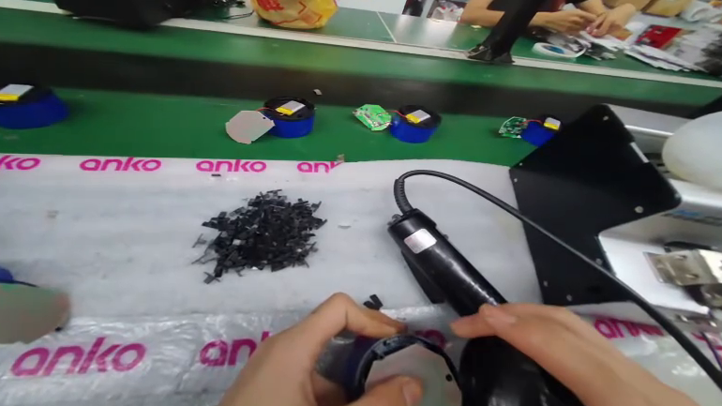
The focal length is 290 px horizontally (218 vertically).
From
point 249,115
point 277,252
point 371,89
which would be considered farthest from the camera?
point 371,89

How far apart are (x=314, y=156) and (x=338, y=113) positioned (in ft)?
0.290

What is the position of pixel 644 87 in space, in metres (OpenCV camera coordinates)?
(0.758, -0.405, 0.719)

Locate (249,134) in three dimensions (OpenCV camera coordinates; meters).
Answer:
(-0.124, -0.100, 0.309)

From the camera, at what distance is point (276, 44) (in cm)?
46.1

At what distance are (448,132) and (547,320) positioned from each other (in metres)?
0.302

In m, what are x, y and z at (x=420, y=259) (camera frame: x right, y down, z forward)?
(0.045, 0.053, 0.246)

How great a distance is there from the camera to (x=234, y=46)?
0.451m

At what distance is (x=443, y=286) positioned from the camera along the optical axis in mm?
243

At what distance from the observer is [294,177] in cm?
29.5

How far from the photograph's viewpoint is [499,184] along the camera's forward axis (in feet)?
1.090

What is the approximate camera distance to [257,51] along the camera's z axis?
0.460m

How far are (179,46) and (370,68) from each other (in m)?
0.342

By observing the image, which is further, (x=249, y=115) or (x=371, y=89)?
(x=371, y=89)

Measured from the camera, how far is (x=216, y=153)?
32.9cm

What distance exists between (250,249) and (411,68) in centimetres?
51.7

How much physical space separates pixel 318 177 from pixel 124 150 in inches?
8.82

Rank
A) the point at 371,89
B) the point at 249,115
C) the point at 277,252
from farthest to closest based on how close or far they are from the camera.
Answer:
the point at 371,89 > the point at 249,115 > the point at 277,252

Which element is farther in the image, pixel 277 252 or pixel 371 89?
pixel 371 89

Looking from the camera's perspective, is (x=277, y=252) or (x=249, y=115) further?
(x=249, y=115)

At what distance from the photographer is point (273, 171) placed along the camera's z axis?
29.3 centimetres

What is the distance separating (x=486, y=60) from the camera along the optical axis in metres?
0.578

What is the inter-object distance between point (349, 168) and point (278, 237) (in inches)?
4.61
